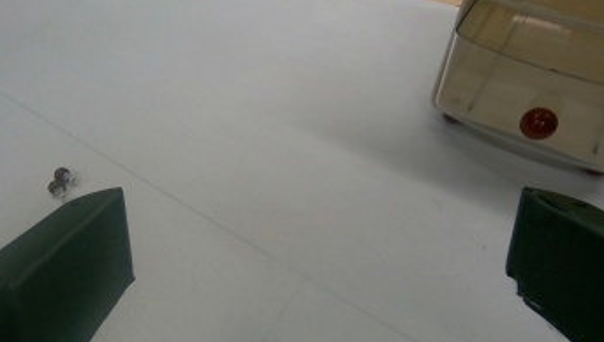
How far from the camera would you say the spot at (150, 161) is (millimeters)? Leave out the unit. 284
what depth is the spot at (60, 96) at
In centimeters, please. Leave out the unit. 33.3
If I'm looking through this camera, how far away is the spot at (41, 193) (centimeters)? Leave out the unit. 27.2
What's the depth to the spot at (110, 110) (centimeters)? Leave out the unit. 31.8
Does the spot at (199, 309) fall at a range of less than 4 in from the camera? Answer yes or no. No.
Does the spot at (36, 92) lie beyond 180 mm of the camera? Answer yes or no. Yes.
